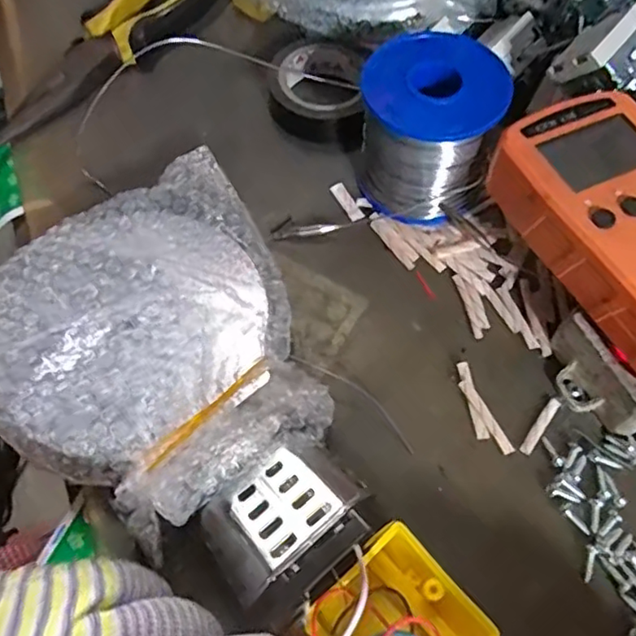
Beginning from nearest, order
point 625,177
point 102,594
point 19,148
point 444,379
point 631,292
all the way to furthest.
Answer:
1. point 102,594
2. point 631,292
3. point 625,177
4. point 444,379
5. point 19,148

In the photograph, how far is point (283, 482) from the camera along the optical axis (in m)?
0.206

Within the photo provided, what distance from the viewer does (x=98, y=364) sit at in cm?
24.2

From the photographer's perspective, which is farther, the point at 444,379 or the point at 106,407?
the point at 444,379

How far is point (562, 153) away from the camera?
0.247 meters

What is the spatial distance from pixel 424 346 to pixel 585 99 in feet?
0.425

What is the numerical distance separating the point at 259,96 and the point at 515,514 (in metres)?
0.259

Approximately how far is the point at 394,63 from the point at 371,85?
0.051 feet

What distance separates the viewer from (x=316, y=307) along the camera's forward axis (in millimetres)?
289

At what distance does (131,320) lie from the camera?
0.244m

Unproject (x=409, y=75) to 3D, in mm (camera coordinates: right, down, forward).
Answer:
(42, -111, 273)

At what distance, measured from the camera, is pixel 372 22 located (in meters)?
0.338

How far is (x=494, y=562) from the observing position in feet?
0.781

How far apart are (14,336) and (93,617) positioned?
0.408ft

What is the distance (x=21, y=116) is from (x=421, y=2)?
0.229 m

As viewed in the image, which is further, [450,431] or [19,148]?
[19,148]

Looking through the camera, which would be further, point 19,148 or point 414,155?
point 19,148

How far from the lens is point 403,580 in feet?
0.735

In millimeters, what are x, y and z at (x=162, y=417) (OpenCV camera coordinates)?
(-60, 39, 232)

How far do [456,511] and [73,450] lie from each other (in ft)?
0.503

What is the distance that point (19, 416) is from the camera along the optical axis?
0.767 ft

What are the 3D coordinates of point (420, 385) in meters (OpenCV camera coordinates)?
(0.046, 0.030, 0.272)

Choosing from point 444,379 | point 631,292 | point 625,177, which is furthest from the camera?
point 444,379
